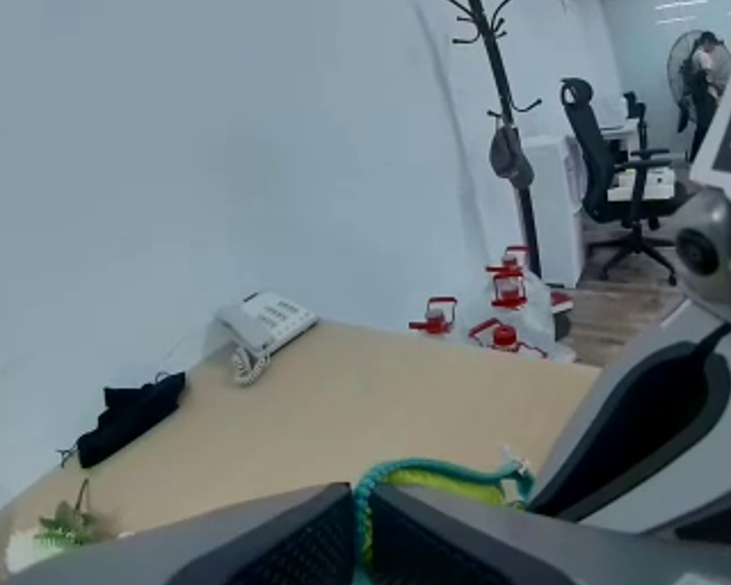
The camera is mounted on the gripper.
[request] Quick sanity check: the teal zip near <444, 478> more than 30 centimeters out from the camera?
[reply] nope
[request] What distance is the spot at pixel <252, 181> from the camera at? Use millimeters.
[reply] around 812 millimeters
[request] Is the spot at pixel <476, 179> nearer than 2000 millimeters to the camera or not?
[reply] yep
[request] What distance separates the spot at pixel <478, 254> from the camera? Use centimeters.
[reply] around 153.7 centimeters
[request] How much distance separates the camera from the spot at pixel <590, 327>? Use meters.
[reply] around 1.544 meters
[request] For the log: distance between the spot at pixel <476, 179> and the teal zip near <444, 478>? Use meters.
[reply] around 1.584 meters
